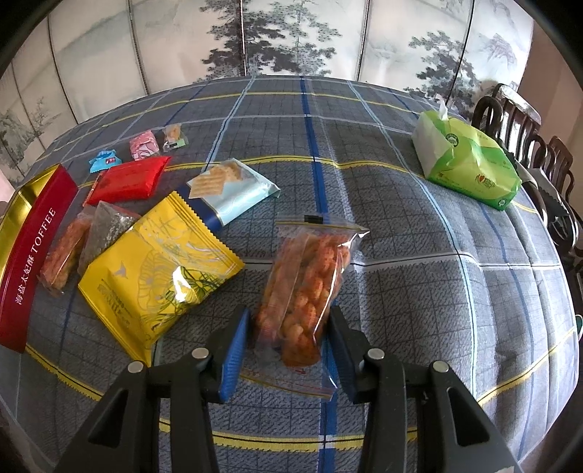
Q1. Estimate the camera's range to the blue cracker packet at column 233, row 193. Give it in centimeters. Reply in plain English.
A1. Maybe 15.7 centimetres.

Q2. Range to the spot at column 271, row 253 (centimeters)? Reply in plain English.
A2. It's 14.8 centimetres away.

Q3. What depth would a depth sensor at the camera report for the green tissue pack at column 470, row 164 (centimeters)? Reply in plain English.
A3. 15.8 centimetres from the camera.

Q4. Estimate the distance from the camera to the red packet at column 131, row 180. Give it in centimeters. Reply in plain English.
A4. Its depth is about 17.5 centimetres.

Q5. Calculate the distance from the red packet at column 131, row 180 to the blue cracker packet at column 233, row 193. Give it in centimeters. Reply in plain English.
A5. approx 12.0 centimetres

Q6. Estimate the depth separation of the spot at column 359, row 221 relative to the dark seed bag at column 106, row 229. Give it in centimeters. Reply in plain English.
A6. 5.3 centimetres more distance.

Q7. which is nearer, the spot at column 310, row 209 or the spot at column 291, row 270
Reply in plain English.
A7. The spot at column 291, row 270 is closer to the camera.

Q8. Farther one, the large yellow packet at column 153, row 269 or the spot at column 231, row 372? Reply in plain English.
A8. My answer is the large yellow packet at column 153, row 269.

